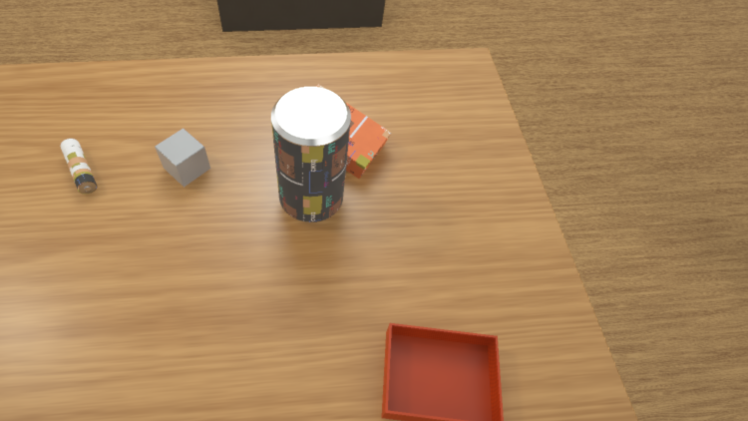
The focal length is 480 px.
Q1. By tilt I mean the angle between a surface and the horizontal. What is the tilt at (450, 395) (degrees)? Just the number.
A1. 0

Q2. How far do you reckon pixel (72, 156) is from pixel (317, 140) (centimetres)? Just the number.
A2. 27.9

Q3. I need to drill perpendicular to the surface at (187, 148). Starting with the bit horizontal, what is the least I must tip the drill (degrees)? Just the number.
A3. 90

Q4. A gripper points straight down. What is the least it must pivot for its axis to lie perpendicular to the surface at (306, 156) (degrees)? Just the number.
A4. 90

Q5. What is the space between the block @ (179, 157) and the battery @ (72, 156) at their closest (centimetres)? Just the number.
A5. 6.7

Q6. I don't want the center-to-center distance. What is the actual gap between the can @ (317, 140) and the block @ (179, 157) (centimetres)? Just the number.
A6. 8.1

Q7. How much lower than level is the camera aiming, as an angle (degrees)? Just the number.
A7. 56

